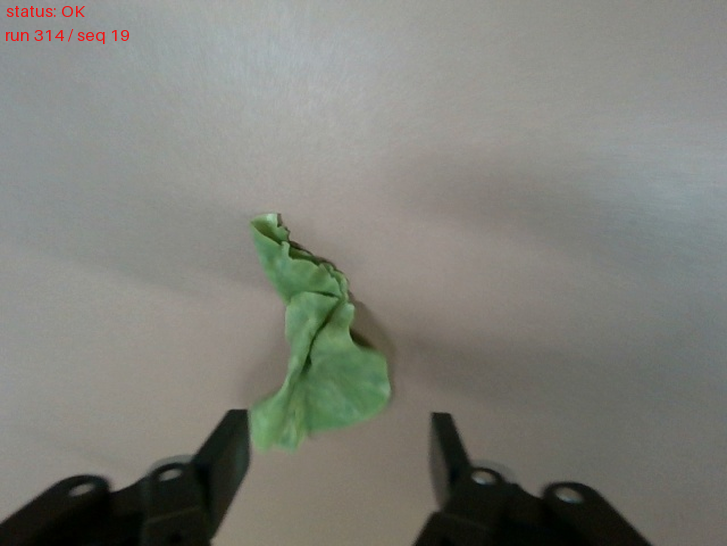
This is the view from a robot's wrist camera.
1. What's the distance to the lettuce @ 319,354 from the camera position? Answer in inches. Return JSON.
{"answer_in": 10.7}
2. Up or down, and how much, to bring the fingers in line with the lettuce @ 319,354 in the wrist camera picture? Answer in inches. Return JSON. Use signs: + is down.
{"down_in": -0.2}
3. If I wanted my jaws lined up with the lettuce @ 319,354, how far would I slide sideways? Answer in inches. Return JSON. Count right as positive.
{"right_in": -0.8}
